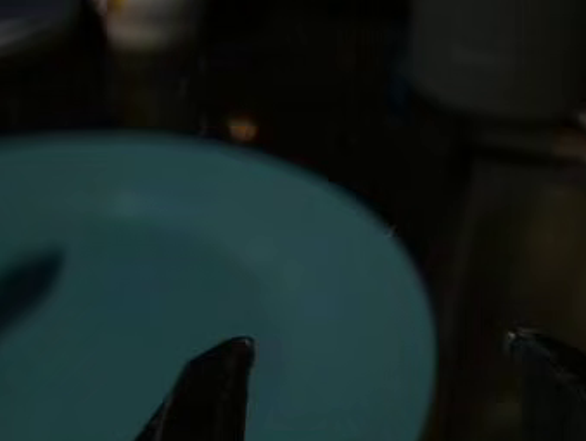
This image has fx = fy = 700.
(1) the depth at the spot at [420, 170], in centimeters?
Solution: 31.6
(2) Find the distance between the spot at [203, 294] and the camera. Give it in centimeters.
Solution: 21.9
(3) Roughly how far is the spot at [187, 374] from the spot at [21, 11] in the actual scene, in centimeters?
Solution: 39.7
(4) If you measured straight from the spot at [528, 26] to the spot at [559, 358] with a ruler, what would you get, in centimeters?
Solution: 28.8
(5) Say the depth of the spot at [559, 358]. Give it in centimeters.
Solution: 9.4
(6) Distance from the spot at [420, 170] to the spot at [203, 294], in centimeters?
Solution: 13.7
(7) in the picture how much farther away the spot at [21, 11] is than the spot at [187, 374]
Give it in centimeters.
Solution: 33.9
